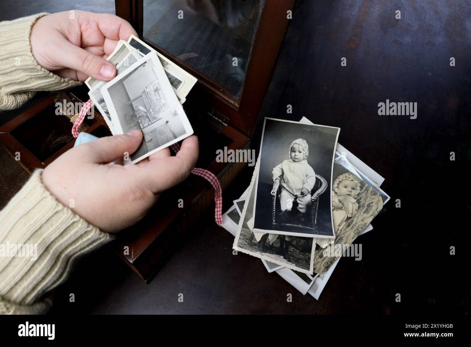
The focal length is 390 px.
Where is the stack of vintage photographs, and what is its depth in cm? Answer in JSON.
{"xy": [304, 203], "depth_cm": 45.7}
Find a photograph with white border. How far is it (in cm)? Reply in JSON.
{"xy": [295, 179], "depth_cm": 46.9}
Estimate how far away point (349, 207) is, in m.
0.467
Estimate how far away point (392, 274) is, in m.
0.442
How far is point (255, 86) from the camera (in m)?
0.391
